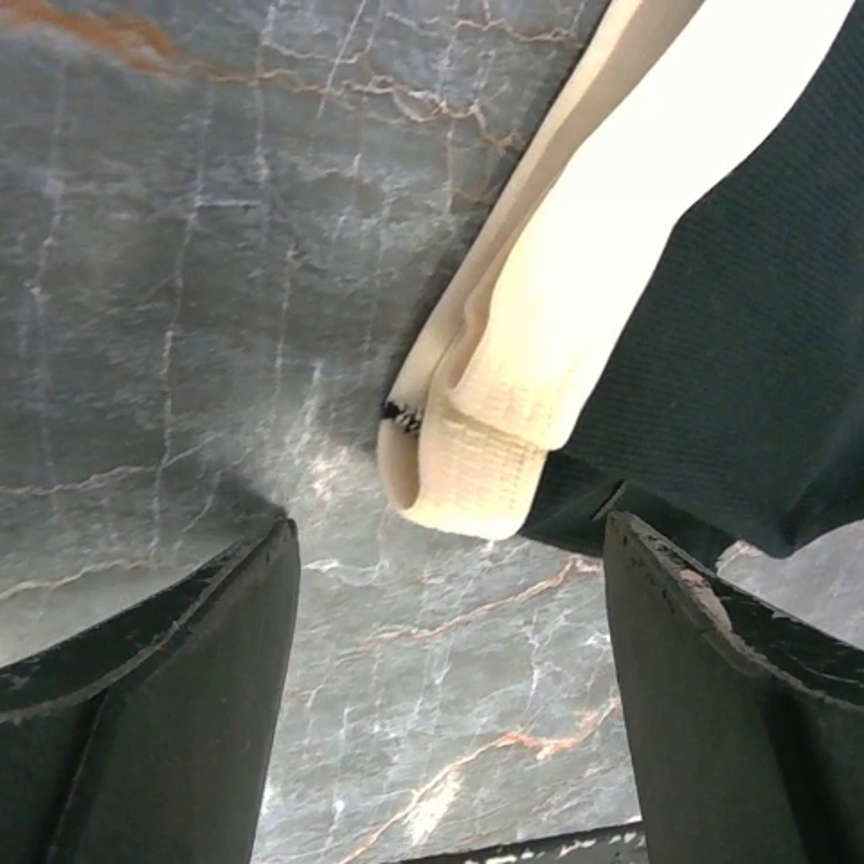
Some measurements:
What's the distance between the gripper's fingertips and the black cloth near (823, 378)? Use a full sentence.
The distance separating the black cloth near (823, 378) from the fingertips is 4.7 in.
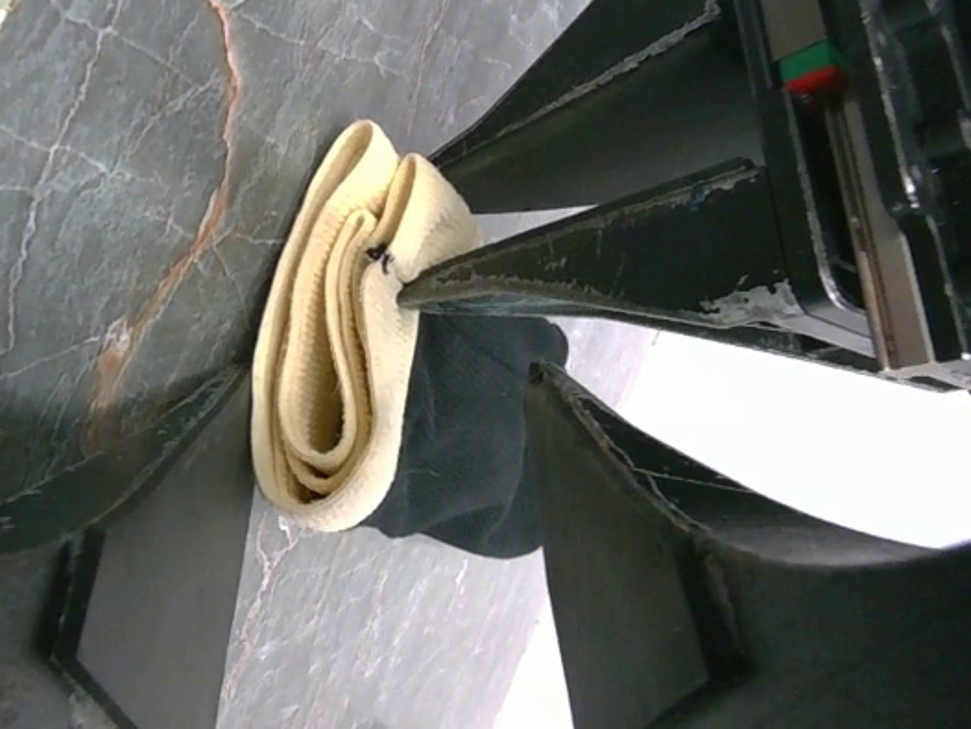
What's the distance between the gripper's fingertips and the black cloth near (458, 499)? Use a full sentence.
The distance separating the black cloth near (458, 499) from the fingertips is 2.9 in.
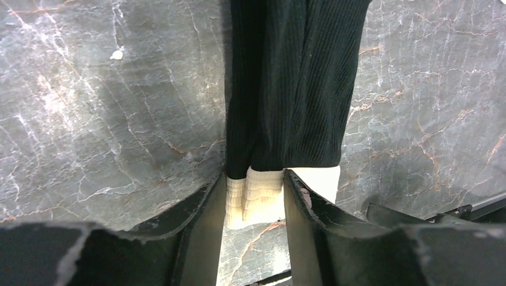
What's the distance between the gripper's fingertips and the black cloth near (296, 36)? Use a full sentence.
The distance separating the black cloth near (296, 36) from the fingertips is 3.1 in.
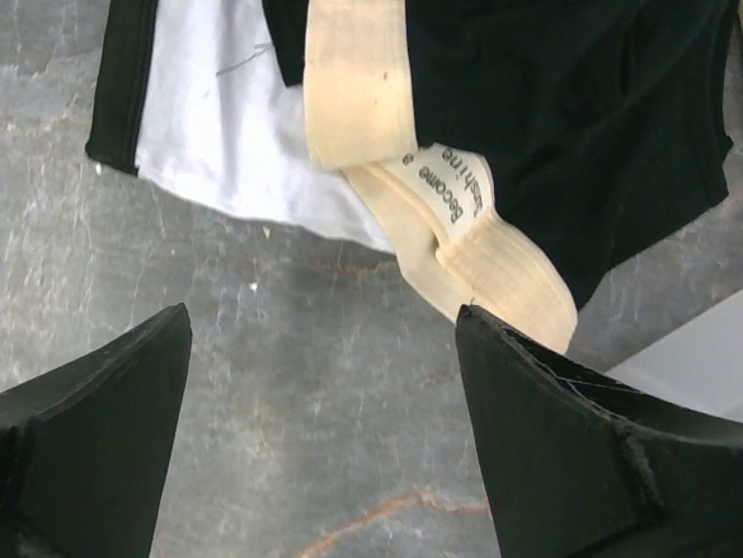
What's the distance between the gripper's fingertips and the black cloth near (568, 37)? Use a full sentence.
The distance separating the black cloth near (568, 37) from the fingertips is 4.5 in.
